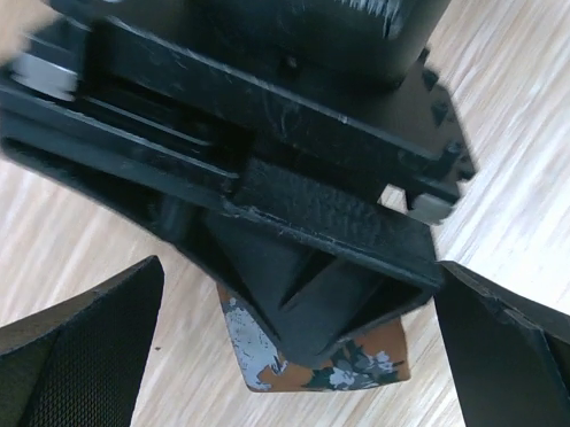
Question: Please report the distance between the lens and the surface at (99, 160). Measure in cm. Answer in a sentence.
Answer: The range from the camera to the surface at (99, 160) is 8.8 cm.

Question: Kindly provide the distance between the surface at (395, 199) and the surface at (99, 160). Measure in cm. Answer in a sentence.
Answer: Measured in 3D, the distance from the surface at (395, 199) to the surface at (99, 160) is 12.8 cm.

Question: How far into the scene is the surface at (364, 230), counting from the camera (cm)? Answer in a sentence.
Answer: The range from the camera to the surface at (364, 230) is 9.8 cm.

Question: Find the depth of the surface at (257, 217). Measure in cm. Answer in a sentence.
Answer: From where the picture was taken, the surface at (257, 217) is about 9.0 cm away.

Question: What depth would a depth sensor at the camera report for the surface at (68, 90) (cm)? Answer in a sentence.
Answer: Seen from the camera, the surface at (68, 90) lies at a depth of 8.0 cm.

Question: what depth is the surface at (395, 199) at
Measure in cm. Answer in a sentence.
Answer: From the lens, the surface at (395, 199) is about 18.6 cm away.

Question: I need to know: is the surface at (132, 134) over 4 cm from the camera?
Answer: Yes.

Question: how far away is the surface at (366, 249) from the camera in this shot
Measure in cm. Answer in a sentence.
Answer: Seen from the camera, the surface at (366, 249) lies at a depth of 9.5 cm.

